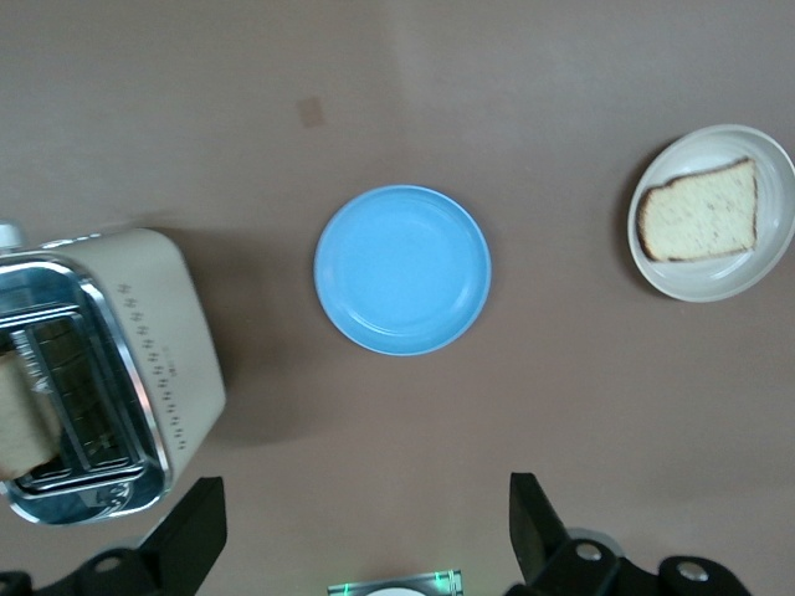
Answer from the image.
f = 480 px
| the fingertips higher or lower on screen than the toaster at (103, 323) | Lower. |
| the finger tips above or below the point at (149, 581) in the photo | Above. |
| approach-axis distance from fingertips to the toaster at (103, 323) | 229mm. |
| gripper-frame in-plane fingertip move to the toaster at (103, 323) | 234mm to the left, 26mm up. |
